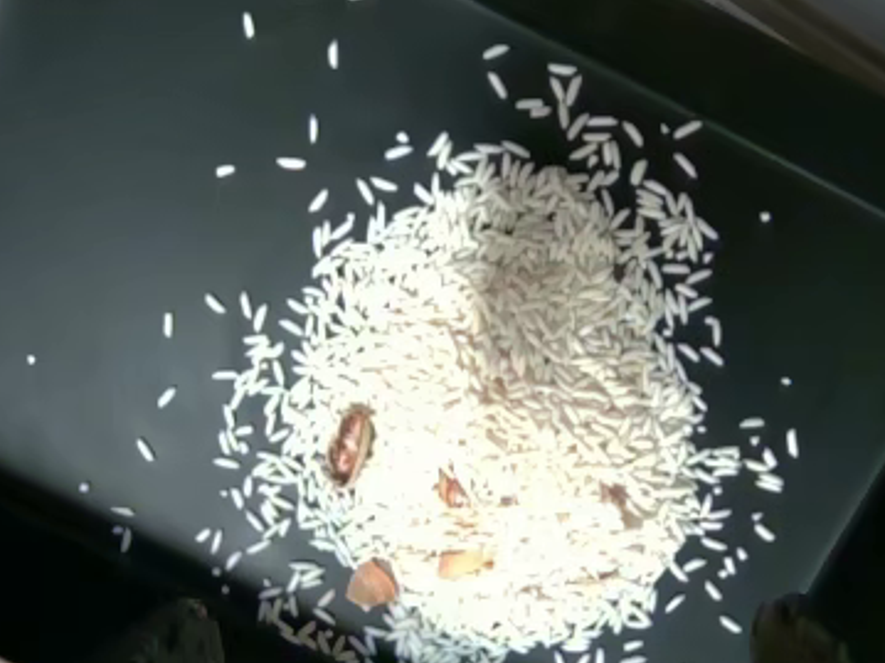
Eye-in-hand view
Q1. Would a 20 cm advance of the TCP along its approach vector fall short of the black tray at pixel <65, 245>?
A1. Nope.

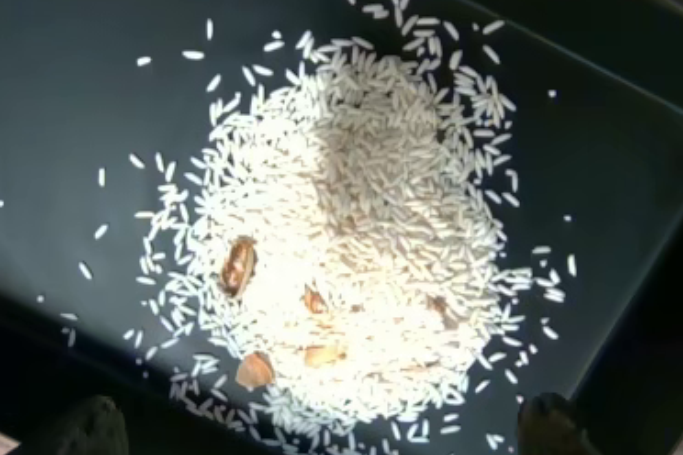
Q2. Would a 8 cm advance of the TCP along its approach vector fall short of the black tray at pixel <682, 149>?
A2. Yep.

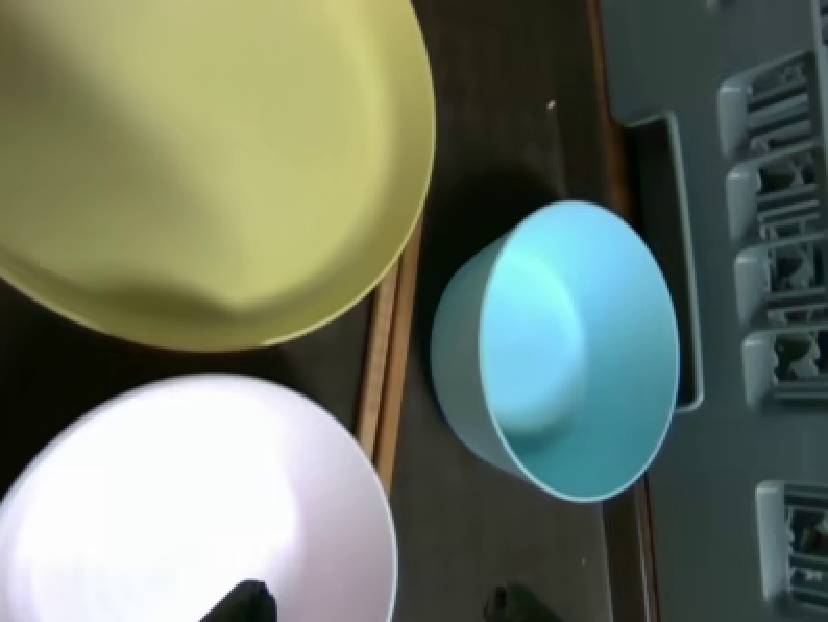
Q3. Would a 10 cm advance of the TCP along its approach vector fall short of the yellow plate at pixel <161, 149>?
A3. Yep.

